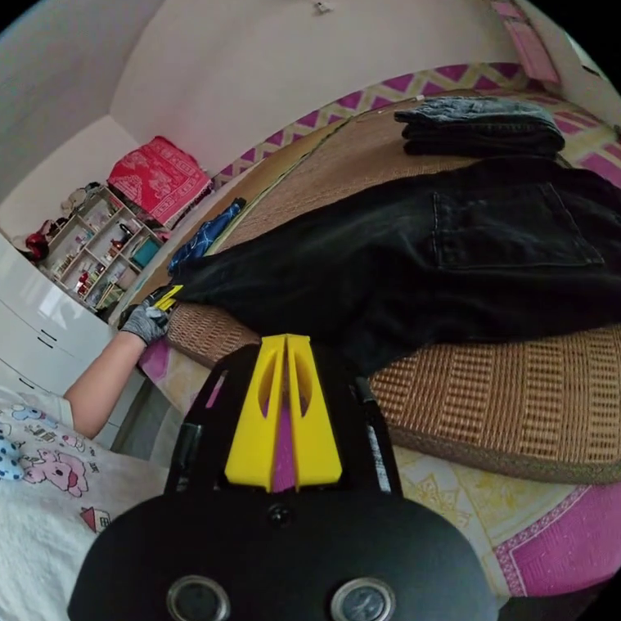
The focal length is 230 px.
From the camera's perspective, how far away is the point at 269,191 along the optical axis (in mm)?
993

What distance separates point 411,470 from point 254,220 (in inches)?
33.12

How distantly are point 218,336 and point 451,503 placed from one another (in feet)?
1.422

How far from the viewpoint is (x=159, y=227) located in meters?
2.609

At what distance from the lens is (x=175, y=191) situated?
2578mm

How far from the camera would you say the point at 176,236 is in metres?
2.239

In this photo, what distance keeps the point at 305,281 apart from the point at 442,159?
1.558ft

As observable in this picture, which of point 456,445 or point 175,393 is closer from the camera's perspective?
point 456,445

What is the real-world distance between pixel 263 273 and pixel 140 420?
8.287 ft

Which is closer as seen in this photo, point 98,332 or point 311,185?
point 311,185

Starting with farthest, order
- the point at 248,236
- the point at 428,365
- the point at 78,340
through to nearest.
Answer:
the point at 78,340, the point at 248,236, the point at 428,365

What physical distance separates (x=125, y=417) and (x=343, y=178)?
124.51 inches

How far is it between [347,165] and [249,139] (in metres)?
2.323

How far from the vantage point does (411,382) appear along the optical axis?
0.204 meters

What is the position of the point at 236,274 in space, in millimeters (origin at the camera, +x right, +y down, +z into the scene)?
(-172, -87, 525)

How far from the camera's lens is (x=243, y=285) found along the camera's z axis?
44.7 cm

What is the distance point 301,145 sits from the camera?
5.245 feet

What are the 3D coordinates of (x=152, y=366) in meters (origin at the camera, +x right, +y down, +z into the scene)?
(-0.432, 0.148, 0.526)

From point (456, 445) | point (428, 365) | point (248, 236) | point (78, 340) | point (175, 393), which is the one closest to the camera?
point (456, 445)

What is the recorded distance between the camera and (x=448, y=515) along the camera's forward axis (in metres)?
0.110

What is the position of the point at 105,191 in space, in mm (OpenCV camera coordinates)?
(-2704, -1740, 2126)

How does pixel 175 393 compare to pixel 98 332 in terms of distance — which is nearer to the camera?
pixel 175 393

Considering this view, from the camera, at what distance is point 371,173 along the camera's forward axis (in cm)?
56.8
